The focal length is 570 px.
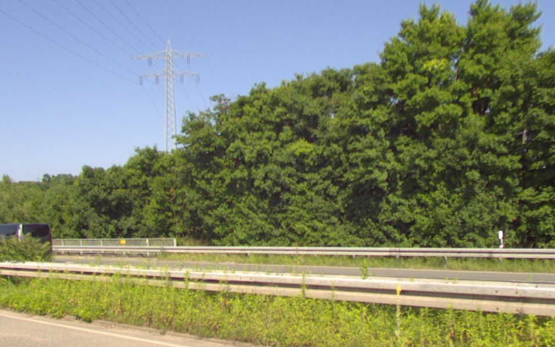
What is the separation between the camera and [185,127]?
1404 inches

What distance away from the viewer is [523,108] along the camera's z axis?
918 inches

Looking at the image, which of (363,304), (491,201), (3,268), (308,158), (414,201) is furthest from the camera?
(308,158)

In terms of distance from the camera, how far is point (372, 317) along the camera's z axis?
7.81 m

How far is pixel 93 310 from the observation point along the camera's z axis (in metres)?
9.97

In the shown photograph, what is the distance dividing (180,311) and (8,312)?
4613 mm

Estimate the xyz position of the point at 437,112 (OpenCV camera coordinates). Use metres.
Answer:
(6.50, -2.37, 24.10)

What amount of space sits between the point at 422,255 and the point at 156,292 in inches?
562

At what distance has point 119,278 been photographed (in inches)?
412

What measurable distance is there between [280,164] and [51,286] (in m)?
20.1

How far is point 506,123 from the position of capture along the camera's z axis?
76.0 feet

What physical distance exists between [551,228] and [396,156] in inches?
275

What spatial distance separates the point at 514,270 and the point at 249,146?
15.9 meters

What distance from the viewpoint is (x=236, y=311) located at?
26.7 ft

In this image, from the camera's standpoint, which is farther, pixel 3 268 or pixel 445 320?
pixel 3 268

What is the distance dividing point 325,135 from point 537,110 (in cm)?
1001

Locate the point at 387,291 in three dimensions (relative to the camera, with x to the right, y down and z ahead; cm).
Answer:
(145, 151, 752)

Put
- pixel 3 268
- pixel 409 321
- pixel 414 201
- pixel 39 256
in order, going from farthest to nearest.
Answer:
pixel 414 201, pixel 39 256, pixel 3 268, pixel 409 321

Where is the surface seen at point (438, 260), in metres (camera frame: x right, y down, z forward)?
(6.97, 3.68, 25.06)

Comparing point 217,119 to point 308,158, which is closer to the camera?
point 308,158

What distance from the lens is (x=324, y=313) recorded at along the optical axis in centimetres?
755

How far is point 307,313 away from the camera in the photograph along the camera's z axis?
25.8 ft

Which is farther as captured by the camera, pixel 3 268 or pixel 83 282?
pixel 3 268
